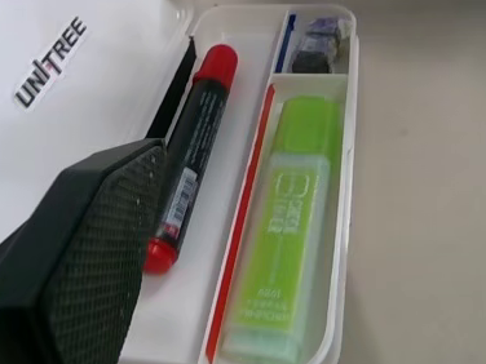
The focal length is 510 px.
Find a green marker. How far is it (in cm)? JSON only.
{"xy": [268, 311], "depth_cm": 16.5}
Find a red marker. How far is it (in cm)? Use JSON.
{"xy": [195, 129], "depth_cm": 22.2}
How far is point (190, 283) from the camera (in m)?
0.183
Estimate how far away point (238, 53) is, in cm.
27.9
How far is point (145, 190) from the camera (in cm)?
9.1
